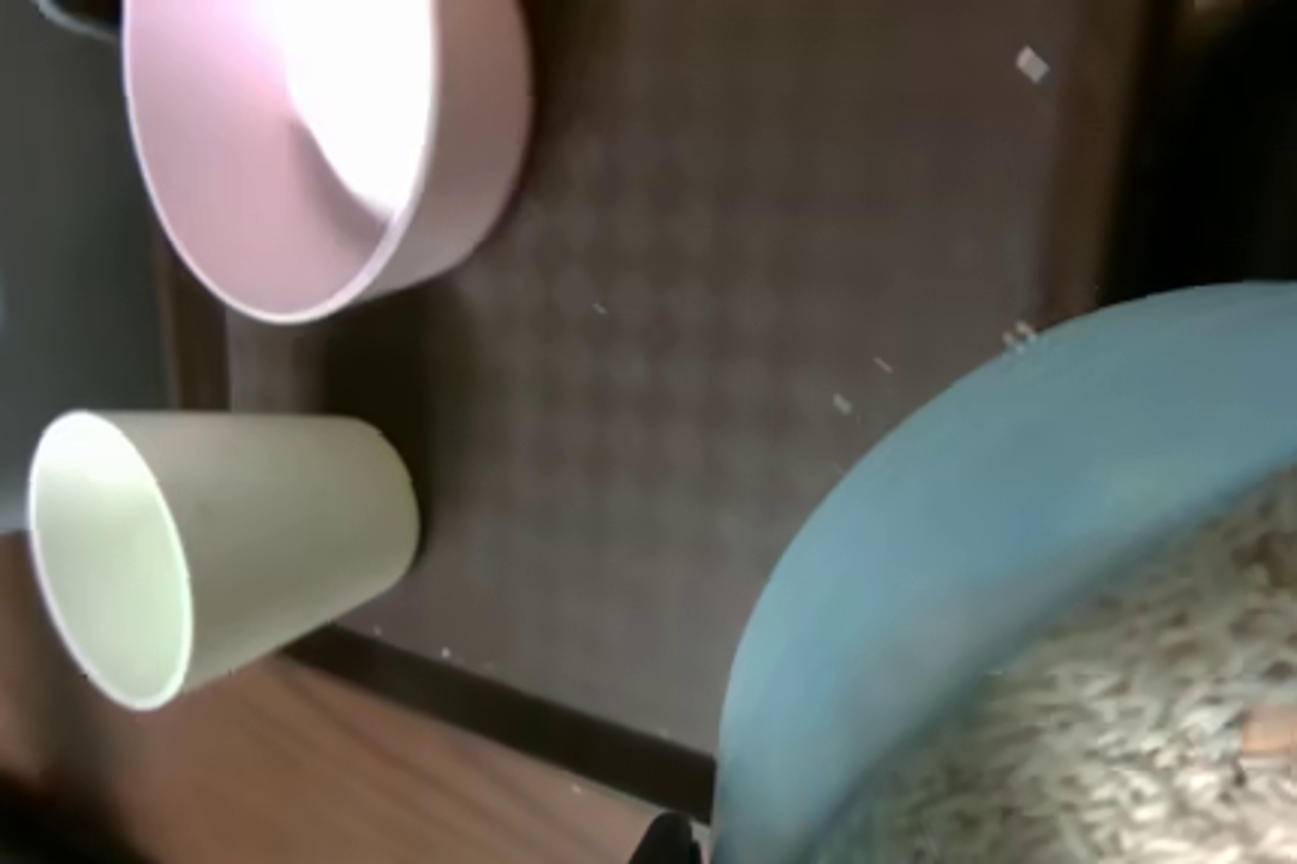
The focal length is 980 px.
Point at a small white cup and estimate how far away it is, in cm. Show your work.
Location: (221, 522)
Opposite edges: (222, 413), (222, 675)
Apparent span = 675 - 413 = 262 px
Actual span: about 7.0 cm
Distance = focal length * actual span / apparent span = 980 * 7.0 / 262 = 26.2 cm
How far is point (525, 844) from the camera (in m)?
0.313
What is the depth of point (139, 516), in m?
0.270
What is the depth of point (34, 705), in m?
0.495
